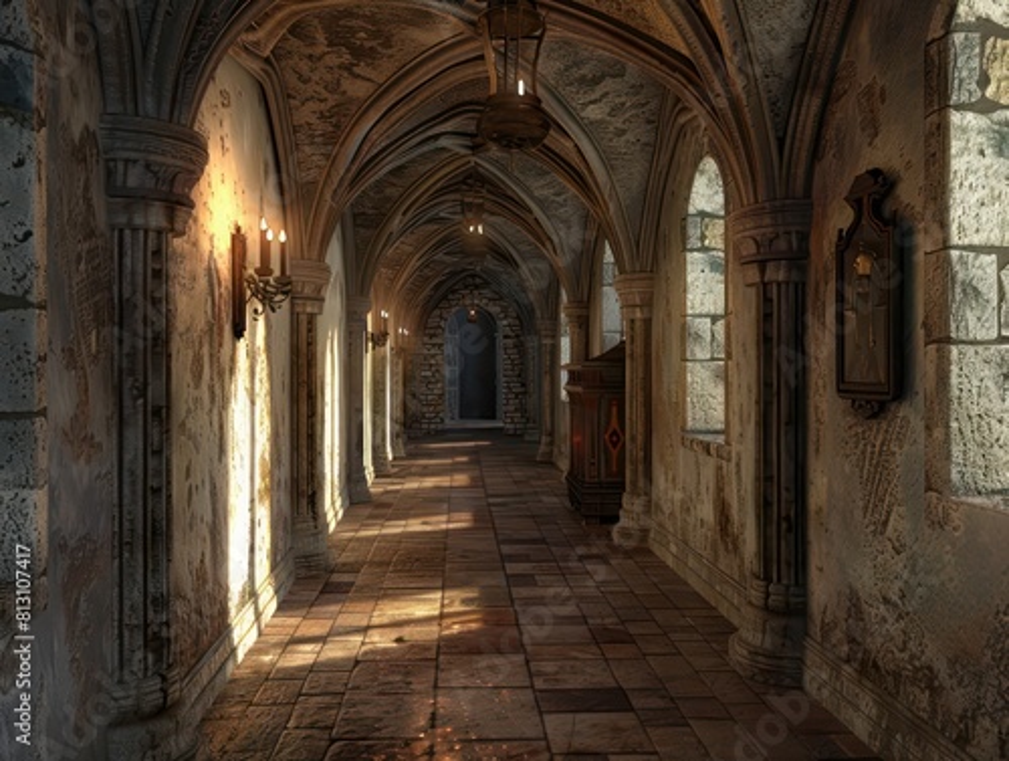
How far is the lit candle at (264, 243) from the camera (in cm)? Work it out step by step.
Edge pixels: (265, 219), (264, 275)
Actual size ≈ 34.2 cm
Size in the image = √((265 - 264)² + (275 - 219)²) = 56 px
Focal length ≈ 840 px
Distance from the camera = focal length · actual size / size in the image = 840 · 34.2 / 56 = 513.0 cm
